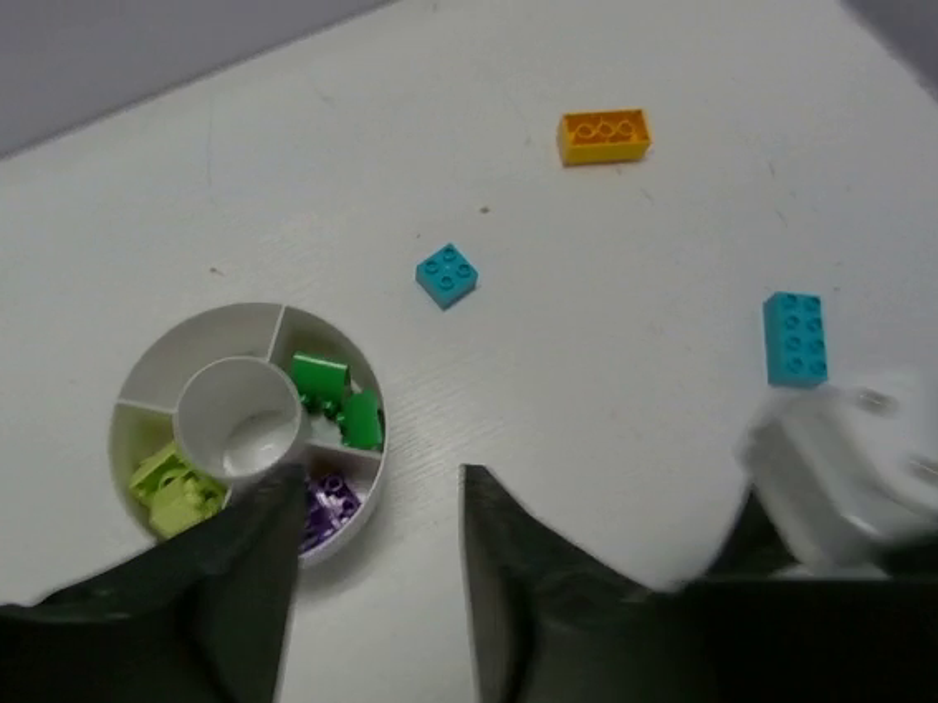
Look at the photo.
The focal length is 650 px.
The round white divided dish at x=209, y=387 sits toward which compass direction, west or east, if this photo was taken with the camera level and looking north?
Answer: West.
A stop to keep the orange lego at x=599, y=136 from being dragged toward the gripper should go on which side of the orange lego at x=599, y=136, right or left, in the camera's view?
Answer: Left.
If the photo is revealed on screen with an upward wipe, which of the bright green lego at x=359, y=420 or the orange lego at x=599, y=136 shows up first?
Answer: The bright green lego.
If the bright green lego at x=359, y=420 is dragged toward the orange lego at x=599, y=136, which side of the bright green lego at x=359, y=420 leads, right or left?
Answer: Right.
